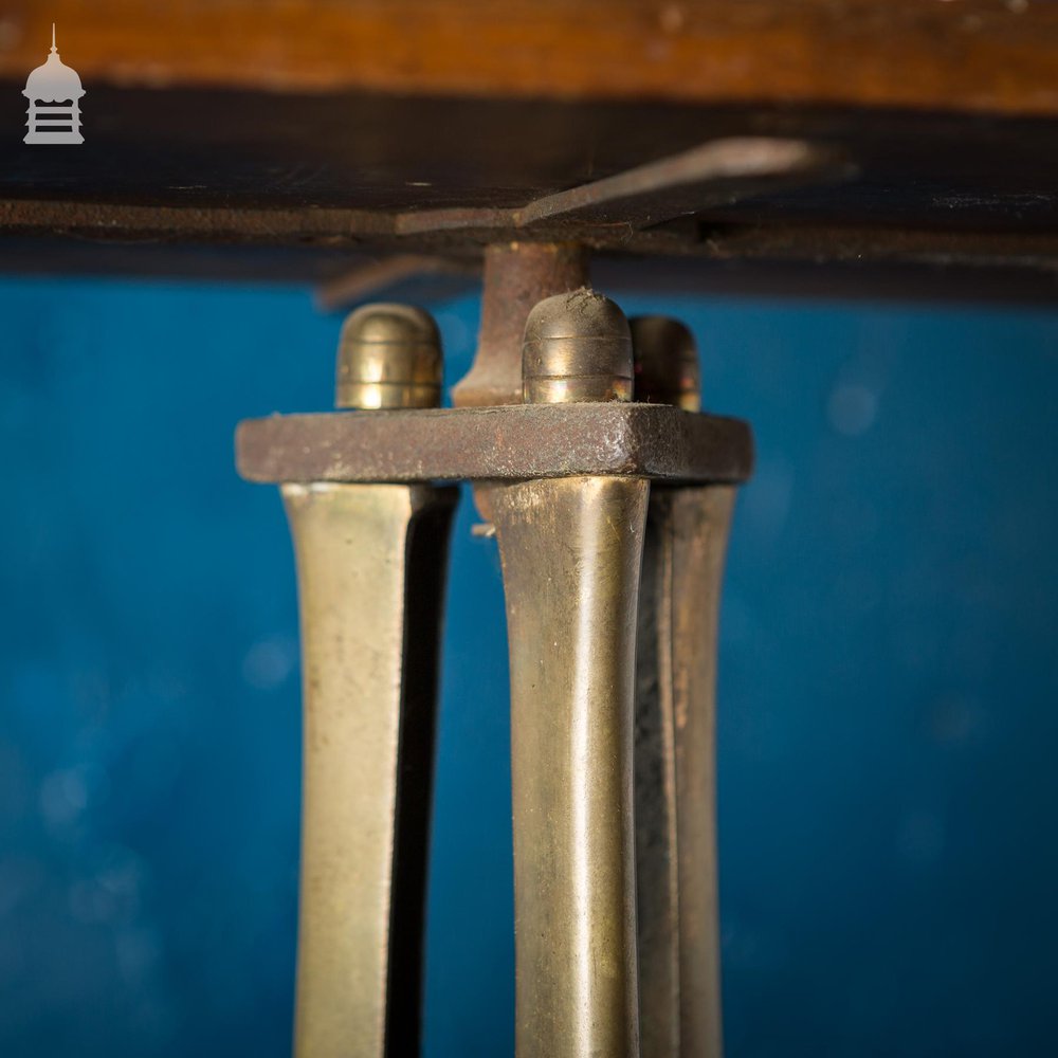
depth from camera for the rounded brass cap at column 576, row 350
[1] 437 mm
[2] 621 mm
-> [1]
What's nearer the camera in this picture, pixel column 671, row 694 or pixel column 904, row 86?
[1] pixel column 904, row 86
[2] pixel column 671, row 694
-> [1]
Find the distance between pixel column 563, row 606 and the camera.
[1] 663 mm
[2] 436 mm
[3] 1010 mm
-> [2]
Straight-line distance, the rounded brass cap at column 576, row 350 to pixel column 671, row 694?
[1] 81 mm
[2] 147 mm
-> [1]
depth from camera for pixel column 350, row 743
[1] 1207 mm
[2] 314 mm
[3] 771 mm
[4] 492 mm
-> [4]
